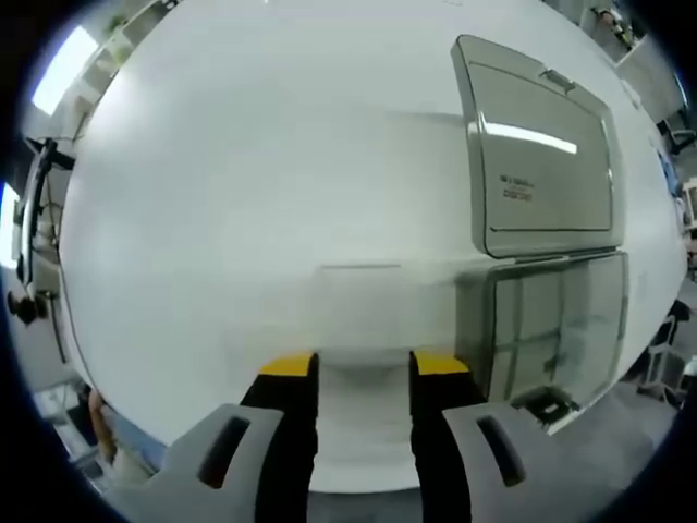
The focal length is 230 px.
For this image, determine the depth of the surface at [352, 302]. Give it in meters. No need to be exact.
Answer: 0.13 meters
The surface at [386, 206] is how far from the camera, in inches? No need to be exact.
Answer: 5 inches
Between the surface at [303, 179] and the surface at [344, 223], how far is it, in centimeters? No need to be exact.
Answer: 4 centimeters
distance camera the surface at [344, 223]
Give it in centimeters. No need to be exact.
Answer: 14 centimeters
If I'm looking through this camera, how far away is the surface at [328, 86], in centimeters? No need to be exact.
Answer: 14 centimeters
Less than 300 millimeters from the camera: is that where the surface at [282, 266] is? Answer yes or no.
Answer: yes
